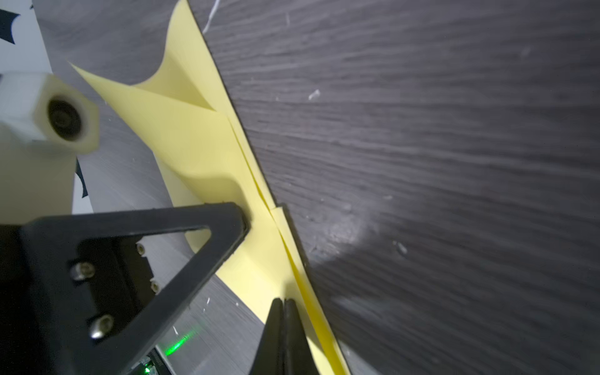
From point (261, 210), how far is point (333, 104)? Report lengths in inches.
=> 2.1 in
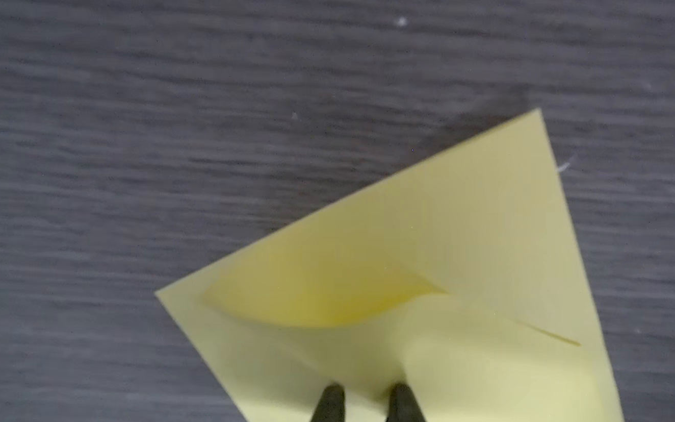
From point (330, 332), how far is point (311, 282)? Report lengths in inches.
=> 0.6 in
